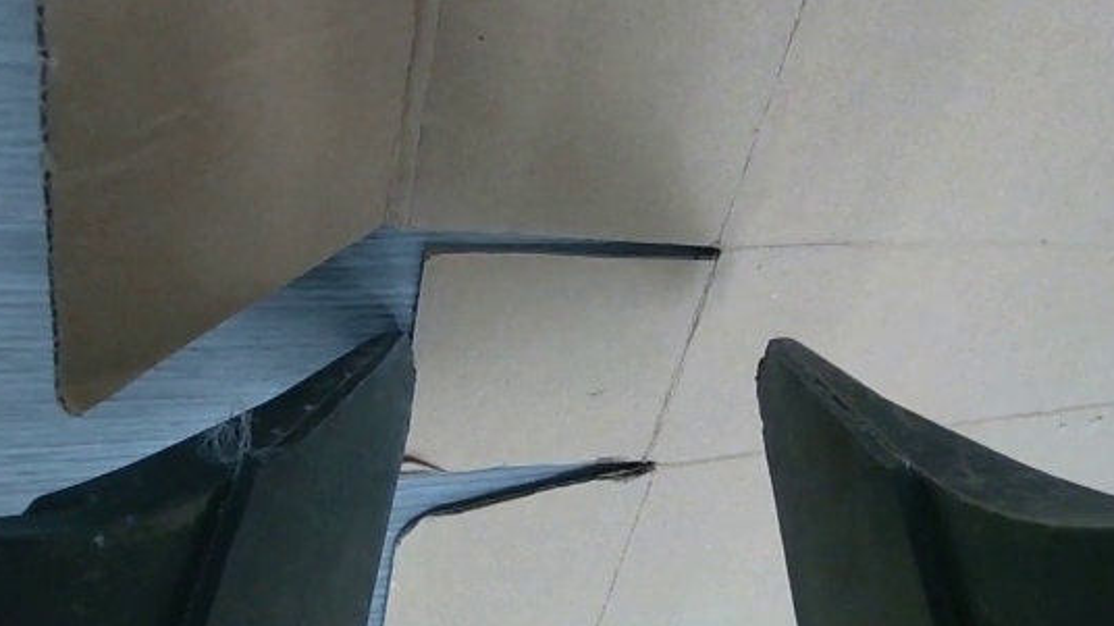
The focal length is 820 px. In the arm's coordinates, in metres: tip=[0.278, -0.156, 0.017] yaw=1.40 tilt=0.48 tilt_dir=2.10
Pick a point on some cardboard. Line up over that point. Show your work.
Cardboard: at (547, 354)
Going straight down, the gripper lands at: (558, 313)
Gap right in the picture ≈ -0.002 m
Gap up in the picture ≈ -0.010 m
Picture right, in the arm's axes = (cos(yaw), sin(yaw)) = (cos(1.40), sin(1.40)) = (0.170, 0.985)
Picture up, in the arm's axes = (-sin(yaw), cos(yaw)) = (-0.985, 0.170)
Move = gap right × picture right + gap up × picture up = -0.002 × (0.170, 0.985) + (-0.010) × (-0.985, 0.170) = (0.010, -0.004) m
Goal = tip + move = (0.278, -0.156) + (0.010, -0.004) = (0.288, -0.160) m
Distance to move = √(0.010² + (-0.004)²) = 0.011 m
Lined up before moving (within 0.02 m)? 0.011 < 0.02, so yes
